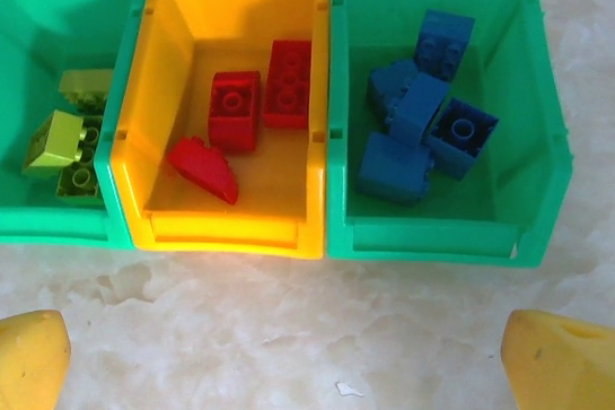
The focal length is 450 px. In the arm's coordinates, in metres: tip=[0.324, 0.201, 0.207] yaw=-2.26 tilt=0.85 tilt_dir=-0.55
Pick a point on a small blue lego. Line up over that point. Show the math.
Small blue lego: at (462, 130)
Where the gripper would land: (334, 343)
Offset right in the picture ≈ 0.086 m
Offset up in the picture ≈ 0.122 m
Picture right, in the arm's axes = (cos(yaw), sin(yaw)) = (cos(-2.26), sin(-2.26)) = (-0.636, -0.772)
Picture up, in the arm's axes = (-sin(yaw), cos(yaw)) = (0.772, -0.636)
Move = offset right * picture right + offset up * picture up = 0.086 * (-0.636, -0.772) + 0.122 * (0.772, -0.636) = (0.039, -0.144) m
Goal = tip + move = (0.324, 0.201) + (0.039, -0.144) = (0.363, 0.057) m
Length of the move = sqrt(0.039^2 + (-0.144)^2) = 0.149 m
Lined up before moving (within 0.02 m)? 0.149 >= 0.02, so no
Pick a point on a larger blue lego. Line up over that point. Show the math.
Larger blue lego: at (389, 81)
Where the gripper would land: (334, 343)
Offset right in the picture ≈ 0.045 m
Offset up in the picture ≈ 0.160 m
Picture right, in the arm's axes = (cos(yaw), sin(yaw)) = (cos(-2.26), sin(-2.26)) = (-0.636, -0.772)
Picture up, in the arm's axes = (-sin(yaw), cos(yaw)) = (0.772, -0.636)
Move = offset right * picture right + offset up * picture up = 0.045 * (-0.636, -0.772) + 0.160 * (0.772, -0.636) = (0.095, -0.137) m
Goal = tip + move = (0.324, 0.201) + (0.095, -0.137) = (0.419, 0.064) m
Length of the move = sqrt(0.095^2 + (-0.137)^2) = 0.167 m
Lined up before moving (within 0.02 m)? 0.167 >= 0.02, so no
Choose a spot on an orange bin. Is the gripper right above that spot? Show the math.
Orange bin: at (211, 20)
Where the gripper would land: (334, 343)
Offset right in the picture ≈ -0.079 m
Offset up in the picture ≈ 0.223 m
Picture right, in the arm's axes = (cos(yaw), sin(yaw)) = (cos(-2.26), sin(-2.26)) = (-0.636, -0.772)
Picture up, in the arm's axes = (-sin(yaw), cos(yaw)) = (0.772, -0.636)
Move = offset right * picture right + offset up * picture up = -0.079 * (-0.636, -0.772) + 0.223 * (0.772, -0.636) = (0.222, -0.081) m
Goal = tip + move = (0.324, 0.201) + (0.222, -0.081) = (0.546, 0.120) m
Length of the move = sqrt(0.222^2 + (-0.081)^2) = 0.236 m
Lined up (within 0.02 m)? 0.236 >= 0.02, so no
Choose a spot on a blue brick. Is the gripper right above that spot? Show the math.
Blue brick: at (394, 169)
Where the gripper would land: (334, 343)
Offset right in the picture ≈ 0.042 m
Offset up in the picture ≈ 0.098 m
Picture right, in the arm's axes = (cos(yaw), sin(yaw)) = (cos(-2.26), sin(-2.26)) = (-0.636, -0.772)
Picture up, in the arm's axes = (-sin(yaw), cos(yaw)) = (0.772, -0.636)
Move = offset right * picture right + offset up * picture up = 0.042 * (-0.636, -0.772) + 0.098 * (0.772, -0.636) = (0.049, -0.095) m
Goal = tip + move = (0.324, 0.201) + (0.049, -0.095) = (0.373, 0.106) m
Length of the move = sqrt(0.049^2 + (-0.095)^2) = 0.107 m
Lined up (within 0.02 m)? 0.107 >= 0.02, so no
